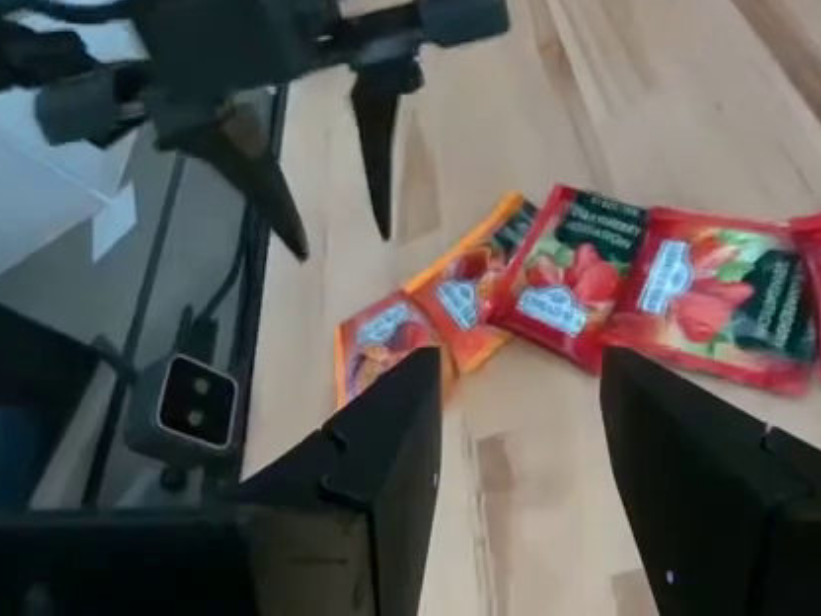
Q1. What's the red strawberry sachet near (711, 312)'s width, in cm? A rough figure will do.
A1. I'd estimate 7 centimetres.

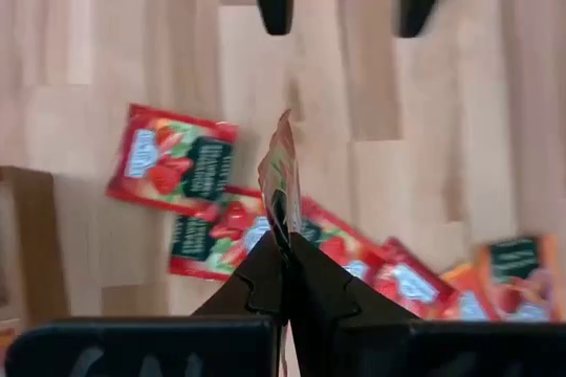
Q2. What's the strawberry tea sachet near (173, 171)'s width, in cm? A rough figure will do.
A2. I'd estimate 7 centimetres.

